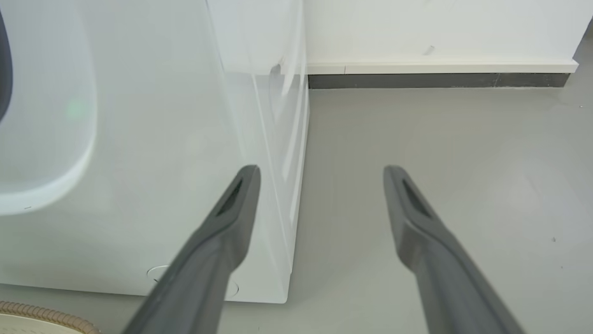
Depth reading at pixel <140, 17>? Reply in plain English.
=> I'd estimate 16.4 cm.
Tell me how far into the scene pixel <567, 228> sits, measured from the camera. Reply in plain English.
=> I'd say 50.8 cm.
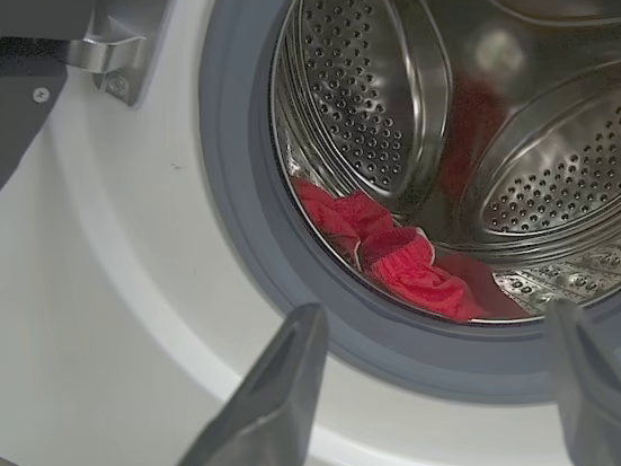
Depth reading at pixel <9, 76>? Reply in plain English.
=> I'd estimate 28.4 cm.
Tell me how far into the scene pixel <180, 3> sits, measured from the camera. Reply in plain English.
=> I'd say 32.2 cm.
